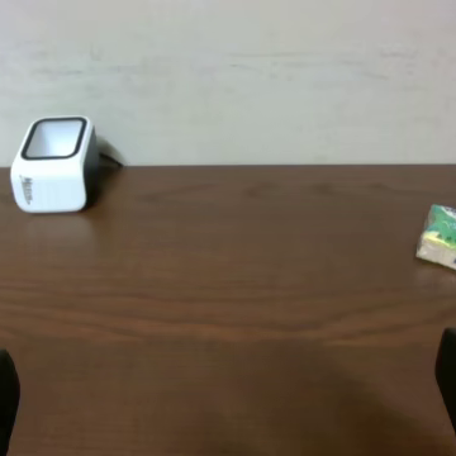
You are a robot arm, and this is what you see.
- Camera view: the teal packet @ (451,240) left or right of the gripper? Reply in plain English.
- Aligning the TCP with the teal packet @ (451,240) requires a shift to the right.
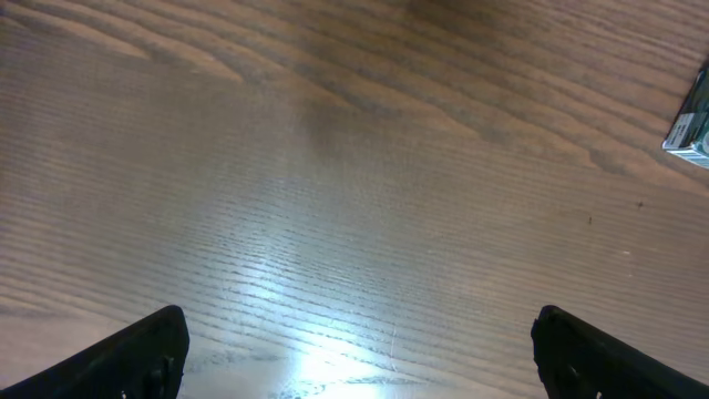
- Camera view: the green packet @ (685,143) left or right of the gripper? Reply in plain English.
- Aligning the TCP with the green packet @ (685,143) requires a shift to the right.
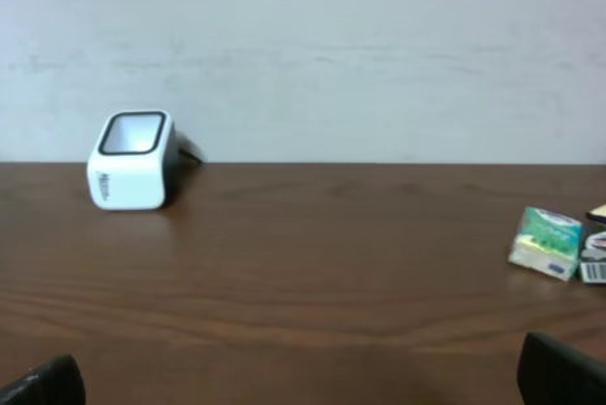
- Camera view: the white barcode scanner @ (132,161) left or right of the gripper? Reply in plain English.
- Aligning the TCP with the white barcode scanner @ (132,161) requires a shift to the left.
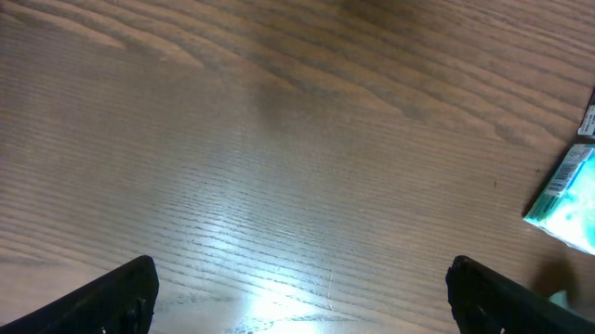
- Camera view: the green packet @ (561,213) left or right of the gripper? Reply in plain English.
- Aligning the TCP with the green packet @ (561,213) requires a shift to the right.
